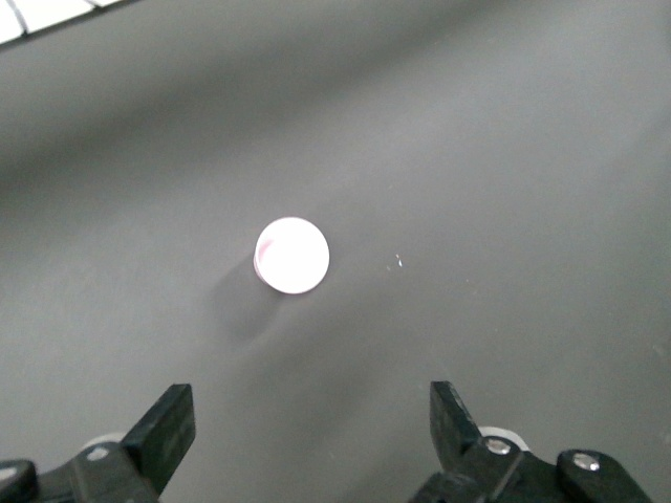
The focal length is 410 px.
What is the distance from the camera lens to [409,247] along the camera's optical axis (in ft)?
1.82

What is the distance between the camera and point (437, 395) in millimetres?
139

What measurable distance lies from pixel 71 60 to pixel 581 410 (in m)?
0.83

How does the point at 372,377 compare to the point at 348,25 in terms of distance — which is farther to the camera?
the point at 348,25

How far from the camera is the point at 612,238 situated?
699 millimetres

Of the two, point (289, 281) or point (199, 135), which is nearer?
point (289, 281)

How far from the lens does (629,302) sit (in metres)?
0.70

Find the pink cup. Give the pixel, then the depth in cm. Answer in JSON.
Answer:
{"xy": [291, 255], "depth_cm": 42.0}

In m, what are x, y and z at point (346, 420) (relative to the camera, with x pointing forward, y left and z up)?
(0.501, -0.009, -0.204)

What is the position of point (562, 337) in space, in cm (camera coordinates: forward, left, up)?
(63.6, -35.2, -12.9)

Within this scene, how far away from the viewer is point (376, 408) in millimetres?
516

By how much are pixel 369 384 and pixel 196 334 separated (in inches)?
8.70

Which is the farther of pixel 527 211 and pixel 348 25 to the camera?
pixel 527 211

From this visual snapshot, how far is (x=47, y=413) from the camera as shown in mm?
395

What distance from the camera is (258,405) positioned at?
466 millimetres

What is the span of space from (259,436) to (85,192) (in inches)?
12.91

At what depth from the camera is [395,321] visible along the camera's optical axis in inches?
21.16

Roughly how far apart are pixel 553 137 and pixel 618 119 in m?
0.17
